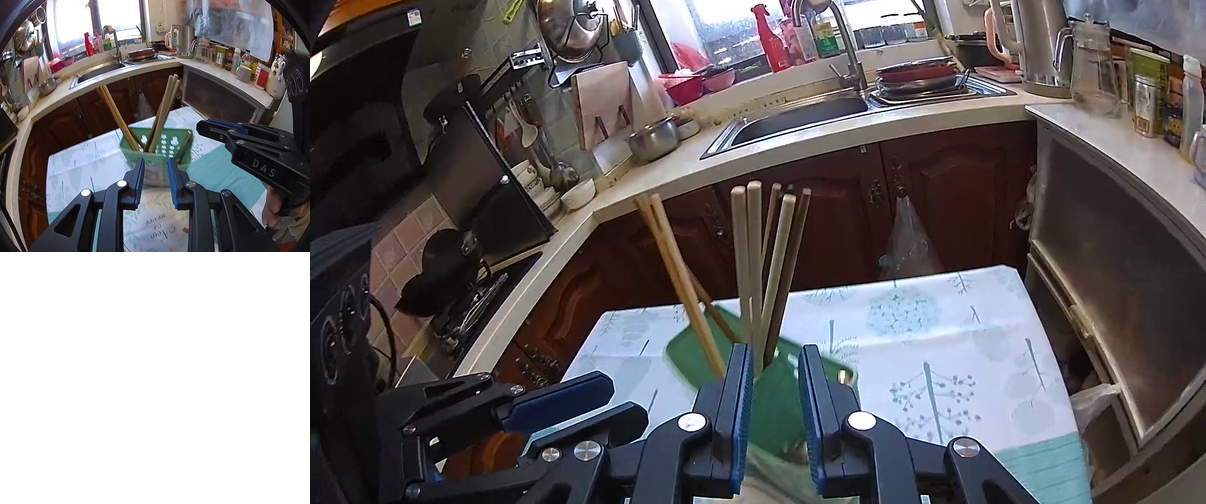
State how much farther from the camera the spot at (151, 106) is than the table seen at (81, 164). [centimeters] About 51.2cm further away.
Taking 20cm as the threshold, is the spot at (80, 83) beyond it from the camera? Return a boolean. true
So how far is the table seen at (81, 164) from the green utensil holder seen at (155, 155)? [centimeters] 27.7cm or so.
